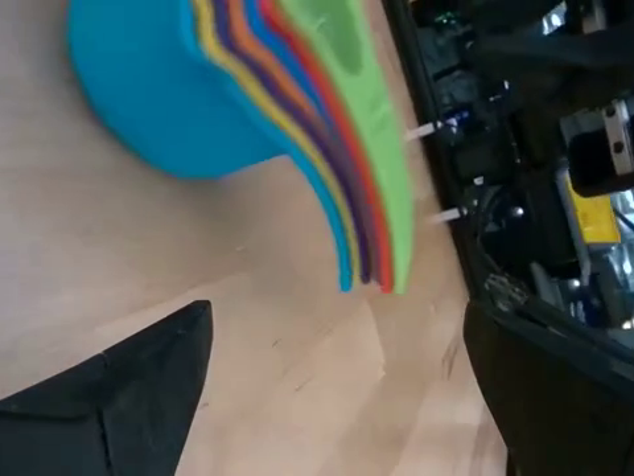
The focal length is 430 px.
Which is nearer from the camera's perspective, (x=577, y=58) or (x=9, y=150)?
(x=9, y=150)

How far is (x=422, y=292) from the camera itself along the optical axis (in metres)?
0.391

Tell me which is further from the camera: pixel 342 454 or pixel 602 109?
pixel 602 109

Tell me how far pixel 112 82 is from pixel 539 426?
5.22 inches

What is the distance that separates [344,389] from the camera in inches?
8.98

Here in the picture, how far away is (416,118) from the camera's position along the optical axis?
547mm

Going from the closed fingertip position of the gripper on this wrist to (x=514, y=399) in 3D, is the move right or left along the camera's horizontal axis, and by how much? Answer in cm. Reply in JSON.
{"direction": "right", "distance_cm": 3.5}

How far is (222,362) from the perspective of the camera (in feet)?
0.503

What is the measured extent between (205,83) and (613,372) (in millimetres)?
106

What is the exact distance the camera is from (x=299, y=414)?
0.188m

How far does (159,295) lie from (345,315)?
5.35 inches

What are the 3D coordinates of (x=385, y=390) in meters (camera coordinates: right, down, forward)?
(0.043, 0.097, 0.273)

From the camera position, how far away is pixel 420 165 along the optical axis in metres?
0.501

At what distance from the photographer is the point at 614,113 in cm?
24.1

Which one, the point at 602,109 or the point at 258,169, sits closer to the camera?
the point at 258,169

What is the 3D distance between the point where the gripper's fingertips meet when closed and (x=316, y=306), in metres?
0.115

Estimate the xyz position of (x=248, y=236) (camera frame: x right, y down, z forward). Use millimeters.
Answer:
(-30, -1, 186)

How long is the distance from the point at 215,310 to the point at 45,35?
0.102 meters

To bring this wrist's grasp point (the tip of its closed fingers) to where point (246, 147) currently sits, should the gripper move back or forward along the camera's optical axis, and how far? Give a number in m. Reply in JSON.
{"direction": "forward", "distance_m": 0.022}

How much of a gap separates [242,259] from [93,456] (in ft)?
0.409

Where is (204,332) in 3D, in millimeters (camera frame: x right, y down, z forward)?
(-26, 22, 97)

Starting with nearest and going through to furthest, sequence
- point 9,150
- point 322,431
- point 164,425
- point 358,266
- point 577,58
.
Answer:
point 164,425 → point 9,150 → point 358,266 → point 322,431 → point 577,58

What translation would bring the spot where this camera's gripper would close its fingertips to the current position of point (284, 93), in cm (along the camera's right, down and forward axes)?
(-1.4, -5.8, 0.3)

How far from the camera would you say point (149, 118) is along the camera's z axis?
0.407 ft

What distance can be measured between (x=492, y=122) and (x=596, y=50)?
12.20 inches

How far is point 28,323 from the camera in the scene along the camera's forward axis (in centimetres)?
9.9

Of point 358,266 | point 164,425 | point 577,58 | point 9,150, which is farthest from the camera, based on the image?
point 577,58
